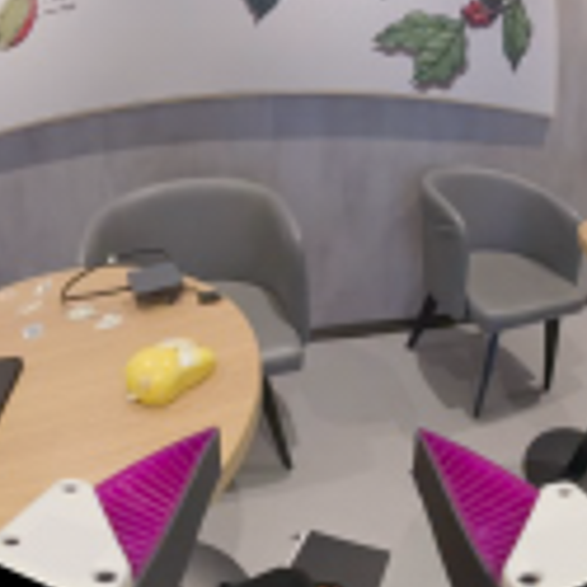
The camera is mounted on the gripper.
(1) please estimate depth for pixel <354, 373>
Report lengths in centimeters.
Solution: 170.0 cm
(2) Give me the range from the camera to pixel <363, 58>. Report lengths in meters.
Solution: 1.259 m
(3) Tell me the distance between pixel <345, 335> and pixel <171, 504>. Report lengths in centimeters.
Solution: 180.0 cm
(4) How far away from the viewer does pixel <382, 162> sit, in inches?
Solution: 59.0 in
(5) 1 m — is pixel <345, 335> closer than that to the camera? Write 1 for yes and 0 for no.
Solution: 0
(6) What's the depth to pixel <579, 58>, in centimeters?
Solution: 131.7 cm
